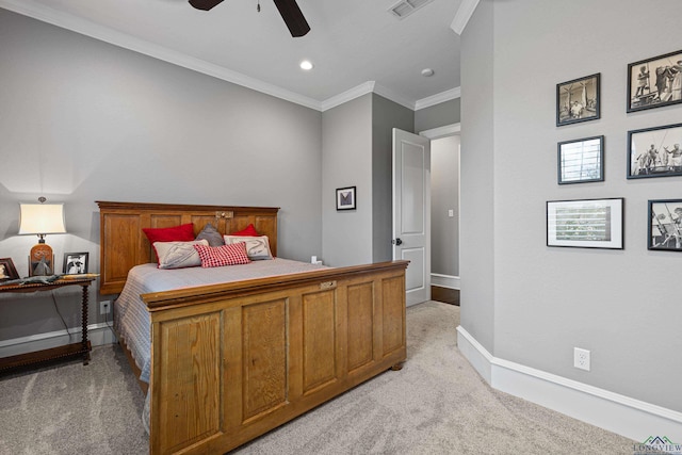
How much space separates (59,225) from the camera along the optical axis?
2.41 m

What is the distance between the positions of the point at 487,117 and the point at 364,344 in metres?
1.88

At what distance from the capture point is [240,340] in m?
1.50

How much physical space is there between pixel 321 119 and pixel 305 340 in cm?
367

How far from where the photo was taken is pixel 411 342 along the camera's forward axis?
2.92m

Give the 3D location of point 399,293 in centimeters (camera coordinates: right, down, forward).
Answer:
(46, 52, 239)

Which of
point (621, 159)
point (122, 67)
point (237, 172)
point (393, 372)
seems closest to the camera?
point (621, 159)

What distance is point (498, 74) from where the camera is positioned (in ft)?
6.88

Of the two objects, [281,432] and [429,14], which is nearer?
[281,432]

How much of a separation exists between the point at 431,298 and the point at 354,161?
236cm

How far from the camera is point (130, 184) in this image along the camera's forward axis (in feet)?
9.85

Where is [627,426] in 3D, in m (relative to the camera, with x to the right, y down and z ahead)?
(1.54, 1.07, 1.62)

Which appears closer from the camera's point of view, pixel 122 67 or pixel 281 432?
pixel 281 432

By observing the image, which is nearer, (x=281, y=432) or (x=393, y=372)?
(x=281, y=432)

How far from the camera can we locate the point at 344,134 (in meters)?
4.29

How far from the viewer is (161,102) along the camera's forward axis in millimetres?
3178

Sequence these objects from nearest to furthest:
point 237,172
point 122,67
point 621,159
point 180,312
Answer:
point 180,312 < point 621,159 < point 122,67 < point 237,172

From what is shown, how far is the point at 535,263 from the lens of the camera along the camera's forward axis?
1944 millimetres

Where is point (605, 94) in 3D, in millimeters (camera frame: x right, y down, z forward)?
(1488, -749, 1689)

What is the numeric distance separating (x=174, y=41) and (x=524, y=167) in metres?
3.39

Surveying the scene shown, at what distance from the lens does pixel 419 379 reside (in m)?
2.22

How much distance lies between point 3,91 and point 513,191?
13.1 ft

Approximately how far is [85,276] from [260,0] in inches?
106
